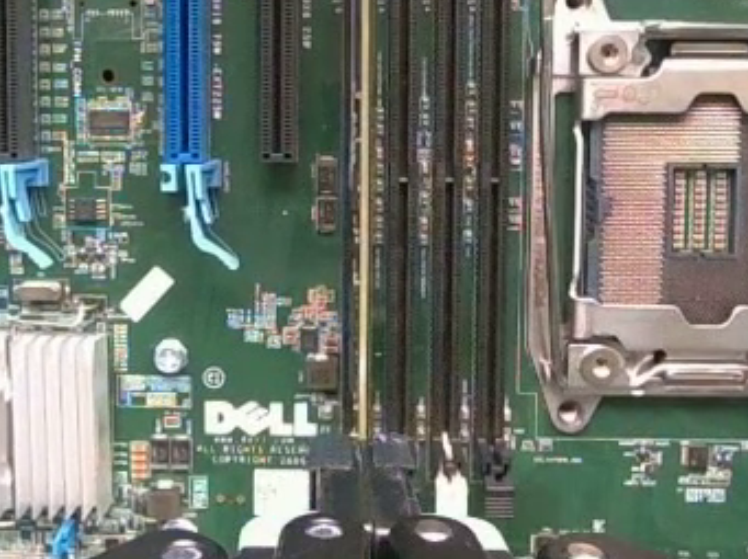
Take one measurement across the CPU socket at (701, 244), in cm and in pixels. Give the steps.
Actual size ≈ 8.4 cm
Endpoints: (701, 25), (701, 395)
Apparent size = 395 - 25 = 370 px
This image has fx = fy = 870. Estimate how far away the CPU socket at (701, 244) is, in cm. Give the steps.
Distance = focal length × actual size / apparent size = 870 × 8.4 / 370 = 19.8 cm
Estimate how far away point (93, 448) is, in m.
0.196
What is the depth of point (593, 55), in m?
0.191
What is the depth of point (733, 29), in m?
0.192
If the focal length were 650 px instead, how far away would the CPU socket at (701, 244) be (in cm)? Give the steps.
Distance = focal length × actual size / apparent size = 650 × 8.4 / 370 = 14.8 cm
